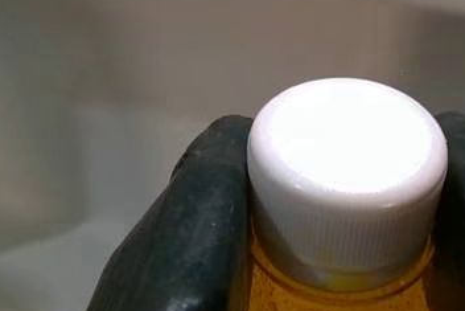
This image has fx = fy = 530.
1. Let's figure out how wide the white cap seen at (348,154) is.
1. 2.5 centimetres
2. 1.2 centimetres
1. 2.5 centimetres
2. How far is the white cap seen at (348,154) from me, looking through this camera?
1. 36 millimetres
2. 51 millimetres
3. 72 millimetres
3. 72 millimetres
